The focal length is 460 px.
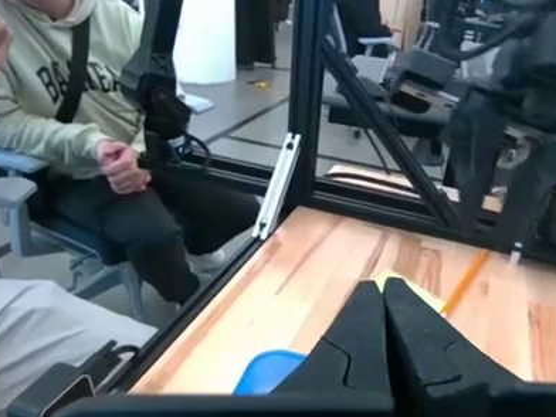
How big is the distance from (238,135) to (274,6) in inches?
70.68

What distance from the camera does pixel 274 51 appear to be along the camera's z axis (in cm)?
466.6

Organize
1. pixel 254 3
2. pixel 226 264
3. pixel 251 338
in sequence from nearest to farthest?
1. pixel 251 338
2. pixel 226 264
3. pixel 254 3

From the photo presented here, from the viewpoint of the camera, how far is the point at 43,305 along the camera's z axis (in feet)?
2.438

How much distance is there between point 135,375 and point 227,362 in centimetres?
7.7

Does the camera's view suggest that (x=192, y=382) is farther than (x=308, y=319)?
No

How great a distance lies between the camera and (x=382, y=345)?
7.3 cm

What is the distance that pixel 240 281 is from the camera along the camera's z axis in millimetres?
522

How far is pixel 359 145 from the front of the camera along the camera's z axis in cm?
301.0

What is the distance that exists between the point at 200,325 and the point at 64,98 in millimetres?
862

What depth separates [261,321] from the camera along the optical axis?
1.522 feet

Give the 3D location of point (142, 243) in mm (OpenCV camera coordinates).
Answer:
(-305, 80, 1086)

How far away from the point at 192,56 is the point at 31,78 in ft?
10.458

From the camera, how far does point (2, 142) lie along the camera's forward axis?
3.627ft

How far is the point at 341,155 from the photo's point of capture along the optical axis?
9.330 feet

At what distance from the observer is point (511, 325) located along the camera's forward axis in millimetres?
461

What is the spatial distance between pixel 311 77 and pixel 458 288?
32.3 centimetres

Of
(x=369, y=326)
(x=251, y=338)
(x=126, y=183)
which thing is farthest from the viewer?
(x=126, y=183)

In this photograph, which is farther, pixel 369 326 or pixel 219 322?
pixel 219 322

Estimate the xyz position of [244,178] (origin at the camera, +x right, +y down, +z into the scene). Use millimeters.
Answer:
(-50, -48, 746)

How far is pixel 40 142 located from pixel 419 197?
852 millimetres

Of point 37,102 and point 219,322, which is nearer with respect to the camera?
point 219,322

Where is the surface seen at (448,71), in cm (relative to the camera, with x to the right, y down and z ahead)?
(10.9, -8.7, 28.4)
